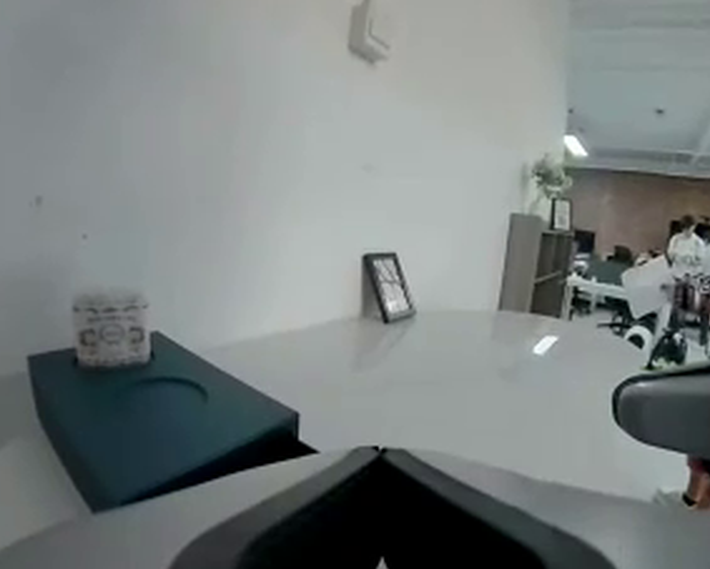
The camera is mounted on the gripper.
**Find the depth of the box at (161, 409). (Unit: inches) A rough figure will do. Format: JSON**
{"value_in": 11}

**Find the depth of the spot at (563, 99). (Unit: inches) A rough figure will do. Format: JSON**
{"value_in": 82}

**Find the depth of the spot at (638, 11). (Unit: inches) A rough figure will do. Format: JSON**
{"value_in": 81}

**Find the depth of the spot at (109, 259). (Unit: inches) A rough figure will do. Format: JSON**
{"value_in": 17}

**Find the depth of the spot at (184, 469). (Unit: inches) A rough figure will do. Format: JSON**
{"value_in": 9}

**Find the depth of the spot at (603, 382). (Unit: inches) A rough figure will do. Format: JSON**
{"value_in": 22}

